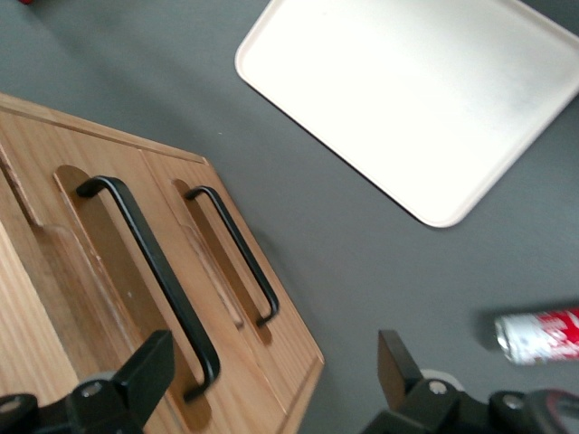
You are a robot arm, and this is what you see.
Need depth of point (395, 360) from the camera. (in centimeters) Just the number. 11.2
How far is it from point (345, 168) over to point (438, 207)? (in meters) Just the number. 0.132
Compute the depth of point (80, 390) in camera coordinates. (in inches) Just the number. 3.8
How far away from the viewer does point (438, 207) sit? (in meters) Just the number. 0.449
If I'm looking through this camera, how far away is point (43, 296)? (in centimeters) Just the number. 18.6
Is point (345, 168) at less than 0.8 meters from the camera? Yes.
